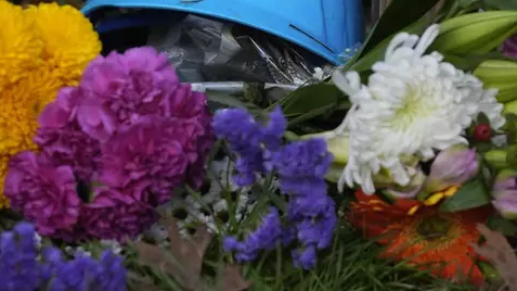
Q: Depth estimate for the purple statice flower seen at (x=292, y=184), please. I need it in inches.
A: 44.2 in
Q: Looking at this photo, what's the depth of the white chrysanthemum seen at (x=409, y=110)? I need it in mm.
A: 1132 mm
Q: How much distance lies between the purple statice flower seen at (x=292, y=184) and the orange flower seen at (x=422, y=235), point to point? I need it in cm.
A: 14.4 cm
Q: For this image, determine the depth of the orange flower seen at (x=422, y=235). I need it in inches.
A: 47.0 in
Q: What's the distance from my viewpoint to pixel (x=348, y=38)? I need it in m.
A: 1.536 m
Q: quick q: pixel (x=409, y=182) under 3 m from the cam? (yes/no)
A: yes
